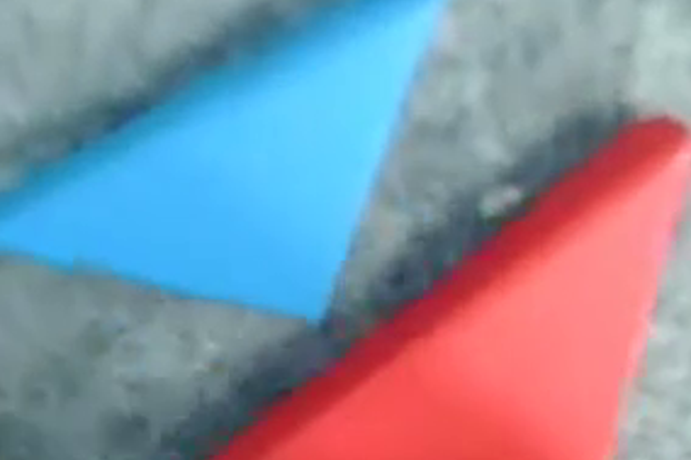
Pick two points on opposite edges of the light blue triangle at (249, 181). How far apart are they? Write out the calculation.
Actual span: about 2.5 cm
Endpoints: (194, 80), (323, 315)
Apparent span = sqrt((323 - 194)^2 + (315 - 80)^2) = 268 px
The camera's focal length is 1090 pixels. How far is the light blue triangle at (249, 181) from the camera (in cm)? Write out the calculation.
Distance from the camera = focal length * actual span / apparent span = 1090 * 2.5 / 268 = 10.2 cm
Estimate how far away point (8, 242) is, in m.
0.099
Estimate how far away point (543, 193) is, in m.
0.109
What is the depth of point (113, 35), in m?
0.101
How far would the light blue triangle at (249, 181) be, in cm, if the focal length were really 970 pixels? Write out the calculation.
Distance from the camera = focal length * actual span / apparent span = 970 * 2.5 / 268 = 9.0 cm
